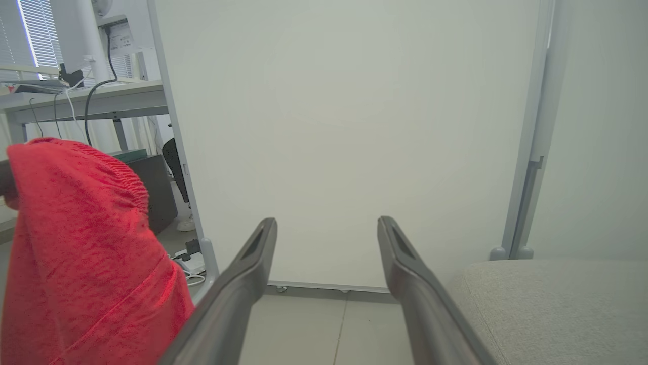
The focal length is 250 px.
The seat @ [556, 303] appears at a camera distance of 0.323 m.
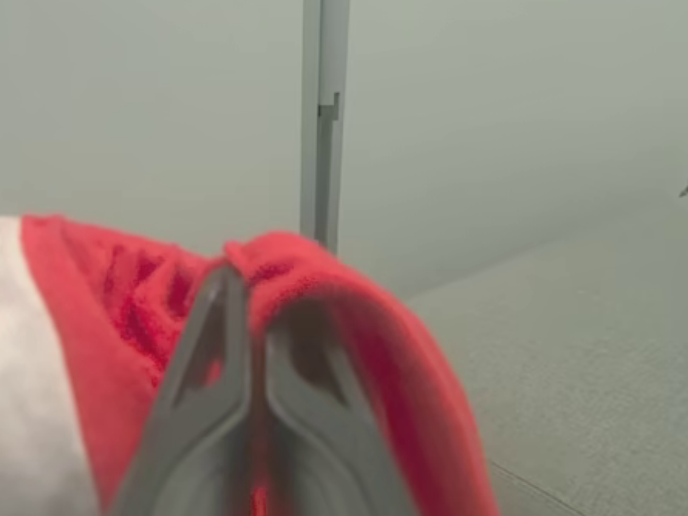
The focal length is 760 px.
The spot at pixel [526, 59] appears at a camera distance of 1.094 m.
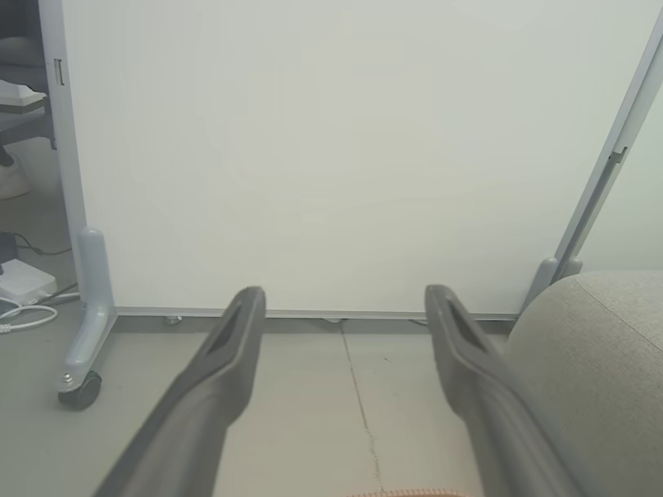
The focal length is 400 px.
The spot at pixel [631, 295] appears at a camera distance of 0.527 m.
